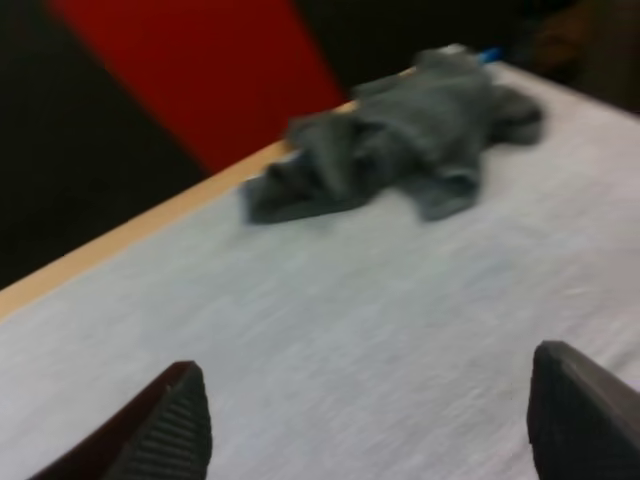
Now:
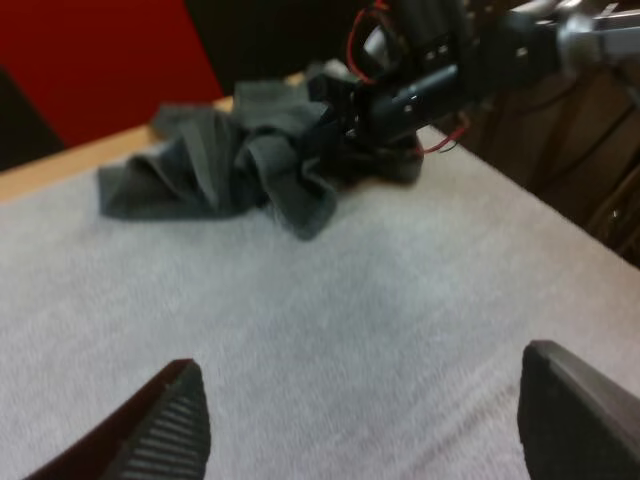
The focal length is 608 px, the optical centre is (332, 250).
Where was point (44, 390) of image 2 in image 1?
[217, 373]
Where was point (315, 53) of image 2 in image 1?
[433, 42]
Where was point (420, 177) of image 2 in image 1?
[543, 134]
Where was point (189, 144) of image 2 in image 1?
[315, 148]
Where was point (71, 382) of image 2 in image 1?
[237, 364]
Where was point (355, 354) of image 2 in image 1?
[490, 315]
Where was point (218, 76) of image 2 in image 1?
[344, 83]
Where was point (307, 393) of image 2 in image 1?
[445, 356]
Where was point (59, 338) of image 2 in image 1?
[224, 329]
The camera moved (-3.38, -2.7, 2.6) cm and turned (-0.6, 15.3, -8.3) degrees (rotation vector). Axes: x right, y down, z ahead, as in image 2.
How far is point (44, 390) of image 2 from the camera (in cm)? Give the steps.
In image 1: (217, 373)
Lens distortion: small
Corrected for the turn = (217, 373) rotated by (0.6, -15.3, 8.3) degrees = (18, 346)
Parallax in y = 346 - 390 = -44 px
Pixels from centre = 346 - 250 = 96 px
Depth = (focal length * move down - pixels from centre * move ahead) / parallax = (608 * (-2.7) - 96 * 2.6) / (-44) = (-1641.6 - 249.6) / (-44) = -1891.2 / (-44) = 43.0 cm
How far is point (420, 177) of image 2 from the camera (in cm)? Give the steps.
In image 1: (543, 134)
Lens distortion: small
Corrected for the turn = (543, 134) rotated by (0.6, -15.3, 8.3) degrees = (387, 153)
Parallax in x = 387 - 420 = -33 px
Pixels from centre = 387 - 332 = 55 px
Depth = (focal length * move right - pixels from centre * move ahead) / parallax = (608 * (-3.38) - 55 * 2.6) / (-33) = (-2055.04 - 143) / (-33) = -2198.04 / (-33) = 66.6 cm
